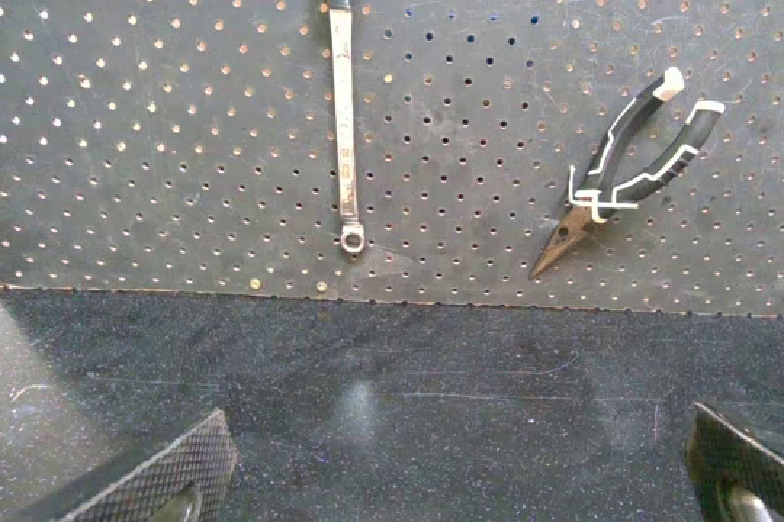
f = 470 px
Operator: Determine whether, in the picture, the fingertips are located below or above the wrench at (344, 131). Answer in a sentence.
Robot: The fingertips appear below the wrench at (344, 131) in the picture.
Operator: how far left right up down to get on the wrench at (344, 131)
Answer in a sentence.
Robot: The sideways and vertical offset from the gripper's axis to the wrench at (344, 131) is 8.4 cm to the left and 1.2 cm up.
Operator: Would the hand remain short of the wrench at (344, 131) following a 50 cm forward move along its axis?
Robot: no
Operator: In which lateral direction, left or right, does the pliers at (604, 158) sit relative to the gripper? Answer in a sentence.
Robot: In the photo, the pliers at (604, 158) is found to the right of the gripper.
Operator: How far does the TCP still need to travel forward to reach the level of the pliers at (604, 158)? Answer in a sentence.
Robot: Counting only the direction the gripper points, the pliers at (604, 158) is ahead of the jaw tips by 25.4 cm.
